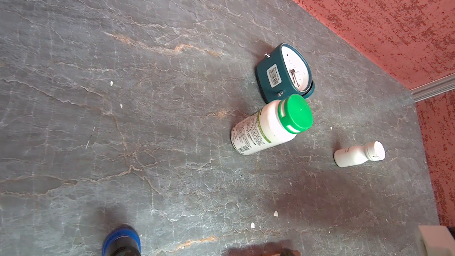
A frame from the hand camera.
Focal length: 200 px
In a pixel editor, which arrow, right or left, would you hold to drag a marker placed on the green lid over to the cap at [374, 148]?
right
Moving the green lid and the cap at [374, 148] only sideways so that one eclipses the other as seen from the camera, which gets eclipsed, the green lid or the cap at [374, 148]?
the cap
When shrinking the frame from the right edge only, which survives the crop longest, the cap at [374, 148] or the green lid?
the green lid
